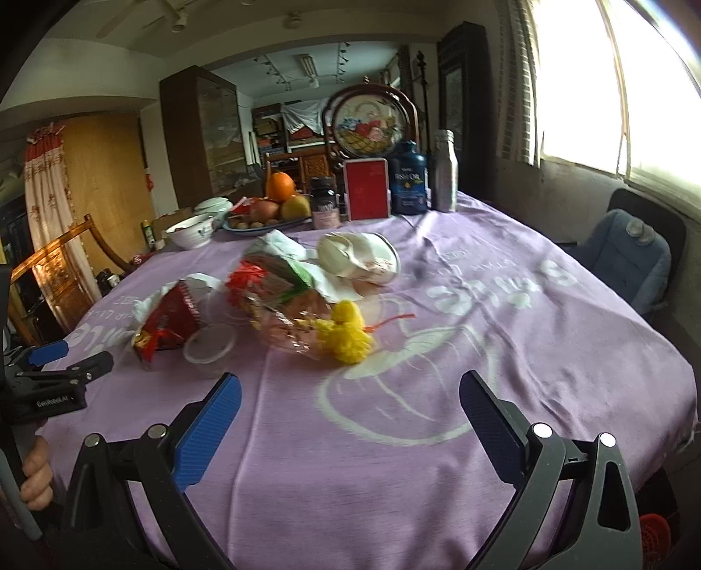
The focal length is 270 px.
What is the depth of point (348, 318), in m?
0.239
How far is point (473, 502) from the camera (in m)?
0.113
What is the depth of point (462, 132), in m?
1.484
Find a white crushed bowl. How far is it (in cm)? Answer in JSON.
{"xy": [357, 259], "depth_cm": 29.9}
